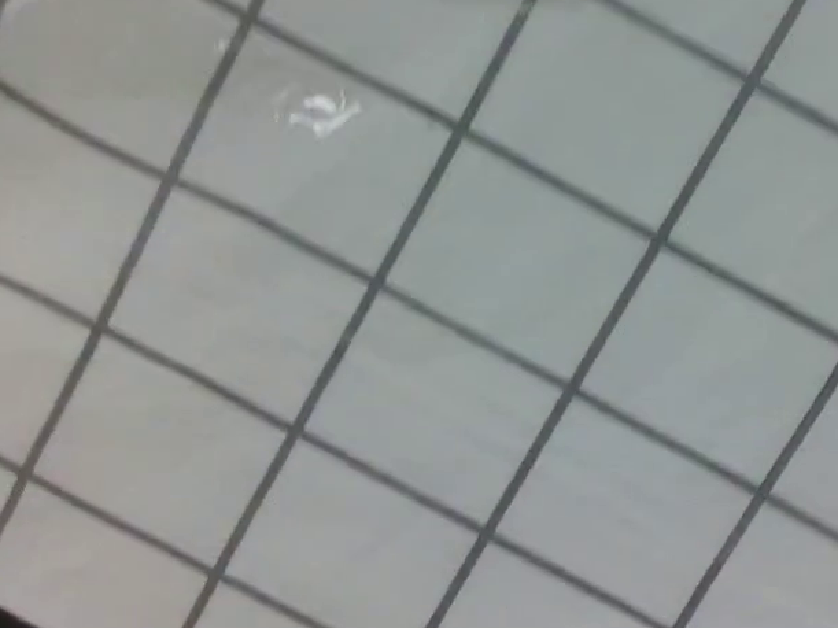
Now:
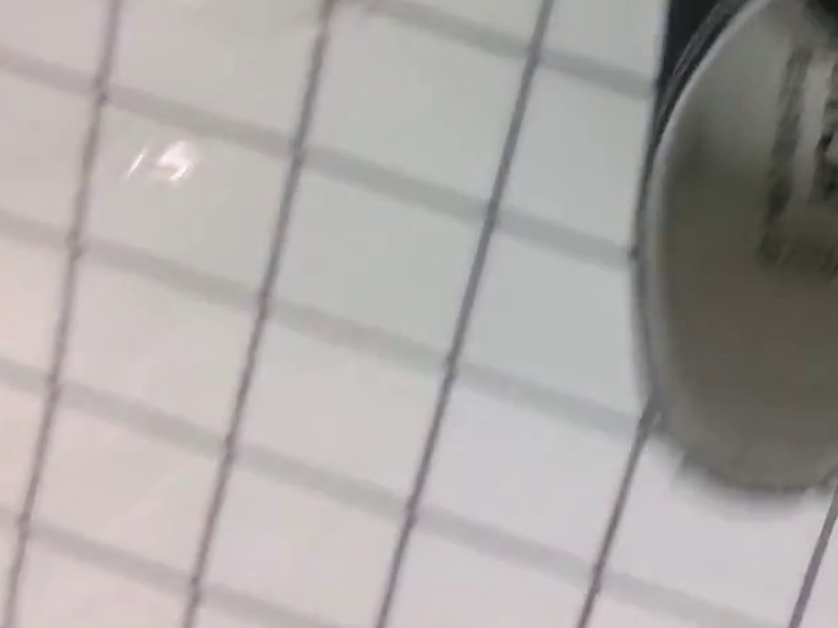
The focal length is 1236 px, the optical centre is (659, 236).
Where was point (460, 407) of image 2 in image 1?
[569, 427]
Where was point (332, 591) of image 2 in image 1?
[379, 604]
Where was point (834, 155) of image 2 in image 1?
moved
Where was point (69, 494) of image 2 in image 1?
[94, 449]
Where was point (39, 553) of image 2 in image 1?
[39, 508]
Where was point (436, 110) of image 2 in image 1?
[628, 120]
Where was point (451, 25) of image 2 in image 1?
[669, 35]
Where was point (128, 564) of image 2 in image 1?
[146, 537]
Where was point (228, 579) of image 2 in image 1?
[261, 572]
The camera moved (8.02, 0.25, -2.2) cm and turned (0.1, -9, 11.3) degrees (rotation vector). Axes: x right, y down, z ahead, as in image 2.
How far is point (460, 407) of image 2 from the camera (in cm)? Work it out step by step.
Same point in image 1: (569, 427)
Lens distortion: small
Corrected for the turn = (569, 427) rotated by (-0.1, 9, -11.3) degrees = (802, 425)
Shift in x = 802 - 460 = 342 px
Pixels from centre = 802 - 659 = 143 px
Depth = (focal length * move right - pixels from centre * move ahead) / shift = (1236 * 8.02 - 143 * (-2.2)) / 342 = (9912.72 - (-314.6)) / 342 = 10227.32 / 342 = 29.9 cm
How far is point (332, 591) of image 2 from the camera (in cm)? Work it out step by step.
Same point in image 1: (379, 604)
Lens distortion: small
Corrected for the turn = (379, 604) rotated by (-0.1, 9, -11.3) degrees = (652, 628)
Shift in x = 652 - 332 = 320 px
Pixels from centre = 652 - 659 = -7 px
Depth = (focal length * move right - pixels from centre * move ahead) / shift = (1236 * 8.02 - (-7) * (-2.2)) / 320 = (9912.72 - 15.4) / 320 = 9897.32 / 320 = 30.9 cm
